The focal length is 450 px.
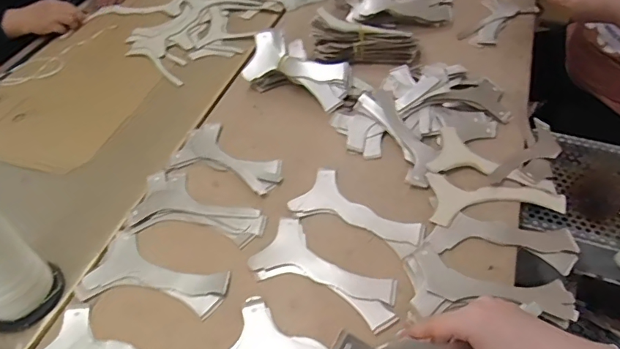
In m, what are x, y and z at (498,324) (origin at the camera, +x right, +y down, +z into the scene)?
(0.152, 0.121, 0.365)

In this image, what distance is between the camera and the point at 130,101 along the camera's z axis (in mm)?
854

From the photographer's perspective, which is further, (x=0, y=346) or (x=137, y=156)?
(x=137, y=156)

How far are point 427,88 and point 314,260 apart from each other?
0.344m

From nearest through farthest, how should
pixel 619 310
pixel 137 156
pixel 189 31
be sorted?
pixel 619 310 < pixel 137 156 < pixel 189 31

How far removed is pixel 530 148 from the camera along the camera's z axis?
688mm

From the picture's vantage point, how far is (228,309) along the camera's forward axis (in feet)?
1.804

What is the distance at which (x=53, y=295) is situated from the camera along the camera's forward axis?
576 mm

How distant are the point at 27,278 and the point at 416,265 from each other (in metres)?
0.465

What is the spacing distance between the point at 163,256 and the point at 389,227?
0.306 metres

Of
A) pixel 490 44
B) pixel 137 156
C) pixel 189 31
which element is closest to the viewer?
pixel 137 156

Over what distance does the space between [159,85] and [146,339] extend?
0.511m

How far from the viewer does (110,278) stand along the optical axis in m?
0.591

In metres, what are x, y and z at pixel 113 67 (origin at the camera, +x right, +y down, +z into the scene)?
(-0.396, -0.216, 0.916)

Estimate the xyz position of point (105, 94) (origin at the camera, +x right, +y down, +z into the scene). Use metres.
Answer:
(-0.390, -0.152, 0.867)

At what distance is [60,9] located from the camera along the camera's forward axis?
1003mm

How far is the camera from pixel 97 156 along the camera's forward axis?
30.51 inches

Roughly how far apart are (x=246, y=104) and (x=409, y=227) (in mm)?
368

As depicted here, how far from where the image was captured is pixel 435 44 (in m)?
0.864

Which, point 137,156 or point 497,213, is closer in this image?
point 497,213

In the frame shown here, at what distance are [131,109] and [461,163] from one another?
0.589 meters

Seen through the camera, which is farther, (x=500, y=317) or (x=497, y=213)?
(x=497, y=213)

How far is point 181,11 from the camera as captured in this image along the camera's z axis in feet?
3.404
